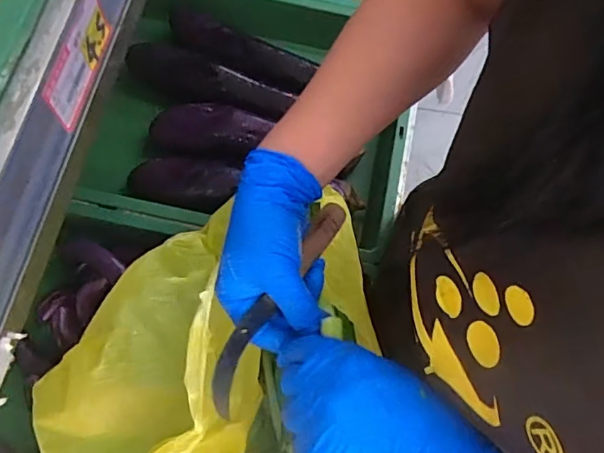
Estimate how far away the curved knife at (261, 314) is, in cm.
37.2
